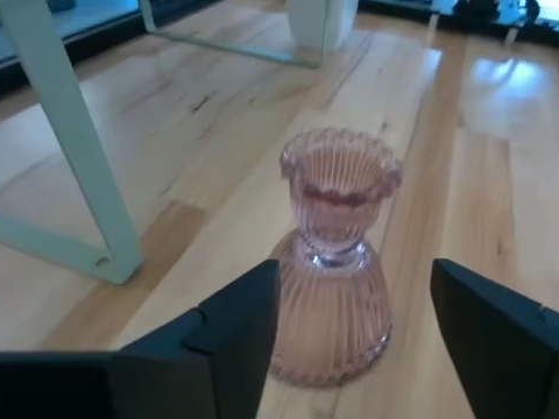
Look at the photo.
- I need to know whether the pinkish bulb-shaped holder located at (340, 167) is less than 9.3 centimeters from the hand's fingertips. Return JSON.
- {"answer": true}
